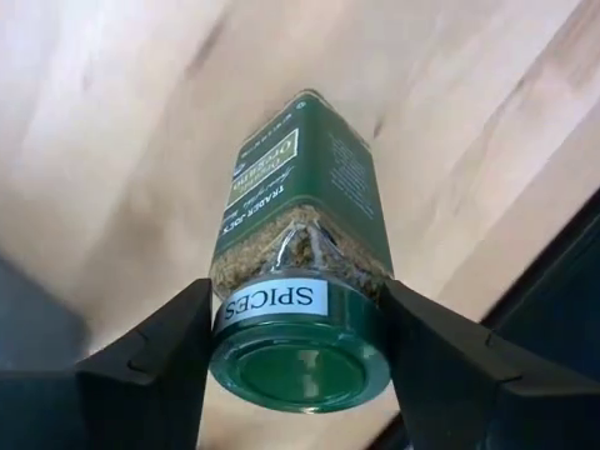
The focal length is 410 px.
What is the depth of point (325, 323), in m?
0.086
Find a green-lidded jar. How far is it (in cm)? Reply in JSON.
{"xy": [296, 238], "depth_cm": 10.2}
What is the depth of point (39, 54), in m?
0.161
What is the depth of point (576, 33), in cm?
19.4
